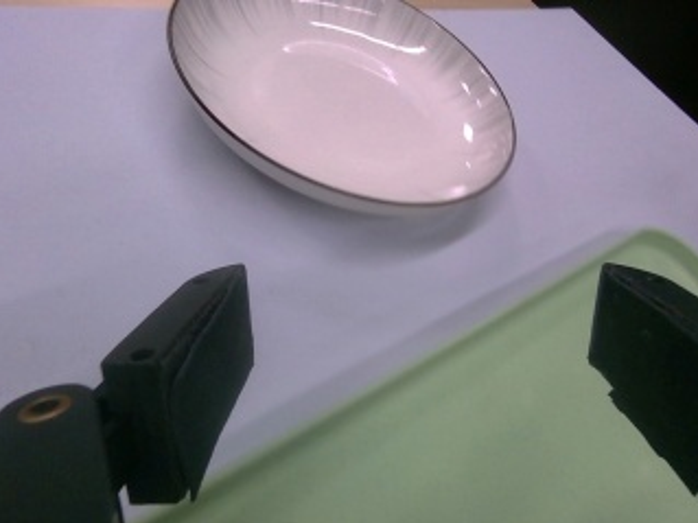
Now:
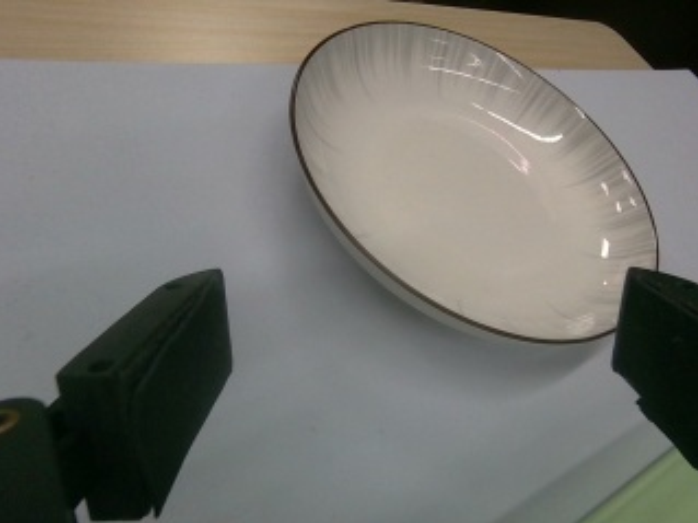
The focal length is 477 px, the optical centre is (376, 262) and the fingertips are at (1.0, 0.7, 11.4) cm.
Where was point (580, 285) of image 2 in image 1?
[451, 165]
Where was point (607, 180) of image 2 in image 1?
[467, 80]
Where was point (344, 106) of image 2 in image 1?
[227, 36]
